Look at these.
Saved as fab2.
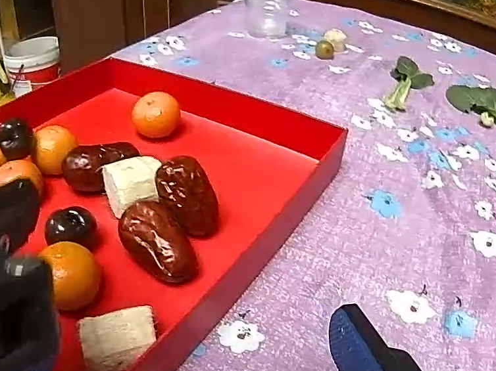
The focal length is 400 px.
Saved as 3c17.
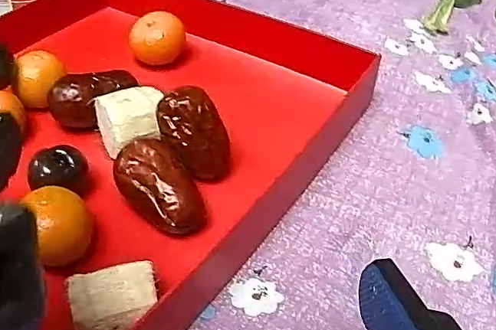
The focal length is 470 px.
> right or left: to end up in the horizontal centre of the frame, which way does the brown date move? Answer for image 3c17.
right
